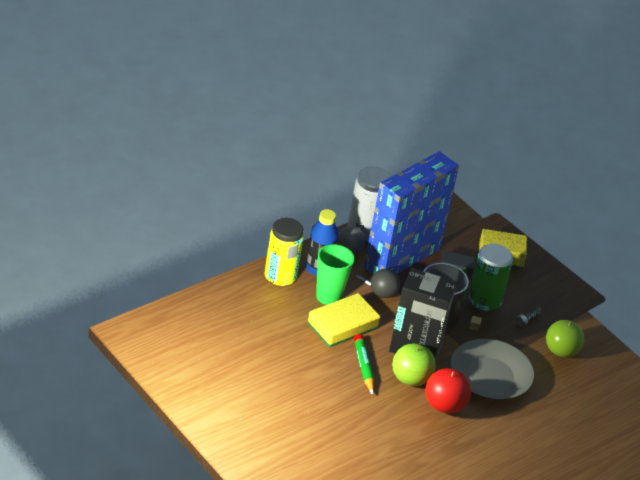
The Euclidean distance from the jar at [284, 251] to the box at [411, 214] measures 0.25 metres.
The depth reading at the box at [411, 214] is 3.72 metres.
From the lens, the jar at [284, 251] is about 3.68 metres away.
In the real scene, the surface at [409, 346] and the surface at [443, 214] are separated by 0.36 metres, point to point.
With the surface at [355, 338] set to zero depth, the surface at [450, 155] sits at 1.62 metres.
